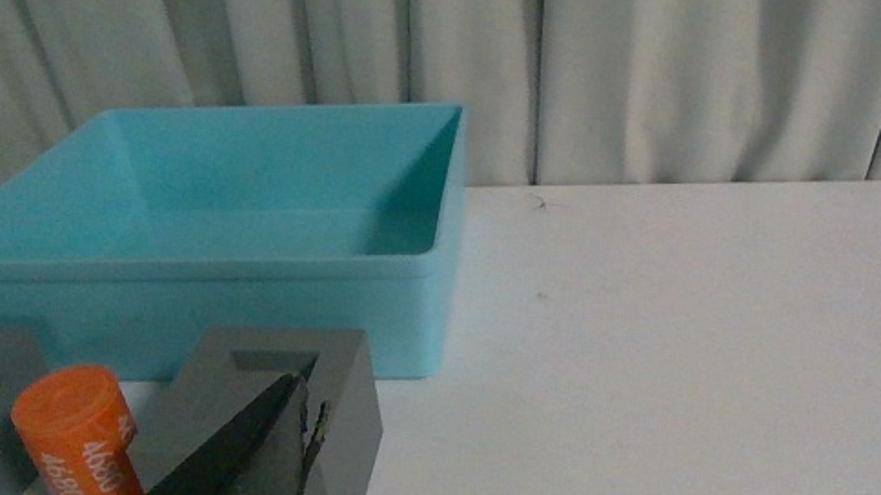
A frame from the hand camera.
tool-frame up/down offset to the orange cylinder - 199 mm down
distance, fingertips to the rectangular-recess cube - 281 mm
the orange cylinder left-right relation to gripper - Left
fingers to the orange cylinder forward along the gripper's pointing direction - 168 mm
